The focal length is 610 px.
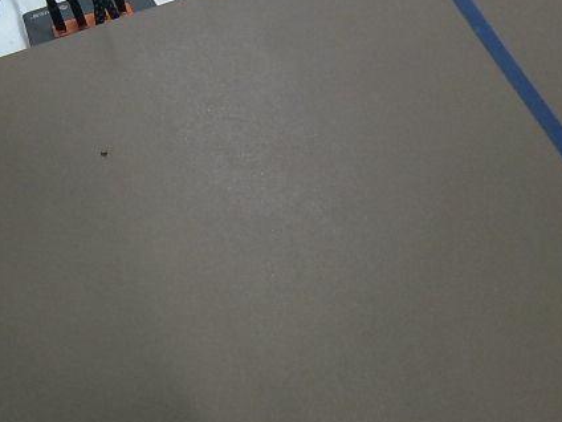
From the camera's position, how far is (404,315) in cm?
27.7

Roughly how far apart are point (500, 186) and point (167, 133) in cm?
16.6

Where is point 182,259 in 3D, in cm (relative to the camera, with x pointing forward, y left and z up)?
(28.1, 4.6, -2.2)

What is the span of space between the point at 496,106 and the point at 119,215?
200 millimetres

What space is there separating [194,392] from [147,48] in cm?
18.5

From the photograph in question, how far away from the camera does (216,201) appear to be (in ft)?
0.967

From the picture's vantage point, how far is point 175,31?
0.336m

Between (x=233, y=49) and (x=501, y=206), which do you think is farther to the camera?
(x=233, y=49)

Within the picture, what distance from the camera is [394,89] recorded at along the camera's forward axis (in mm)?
329

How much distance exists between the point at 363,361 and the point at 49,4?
12.45 inches

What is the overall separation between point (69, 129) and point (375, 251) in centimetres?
16.4

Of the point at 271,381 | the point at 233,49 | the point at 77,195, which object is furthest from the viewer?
the point at 233,49

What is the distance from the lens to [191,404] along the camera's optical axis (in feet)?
0.834

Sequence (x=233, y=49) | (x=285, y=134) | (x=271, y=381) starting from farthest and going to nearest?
1. (x=233, y=49)
2. (x=285, y=134)
3. (x=271, y=381)

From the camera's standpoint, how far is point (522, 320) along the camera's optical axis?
280 millimetres

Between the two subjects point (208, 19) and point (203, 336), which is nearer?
point (203, 336)

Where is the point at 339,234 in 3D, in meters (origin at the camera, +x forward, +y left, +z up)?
(0.292, -0.028, -0.011)

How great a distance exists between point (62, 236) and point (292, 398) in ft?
0.421

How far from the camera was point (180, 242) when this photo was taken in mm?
284

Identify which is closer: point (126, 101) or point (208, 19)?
point (126, 101)

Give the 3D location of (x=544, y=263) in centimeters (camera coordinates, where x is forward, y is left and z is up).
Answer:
(29.2, -12.0, -2.4)

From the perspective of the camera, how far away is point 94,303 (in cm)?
26.9

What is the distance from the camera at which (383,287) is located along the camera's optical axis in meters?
0.282
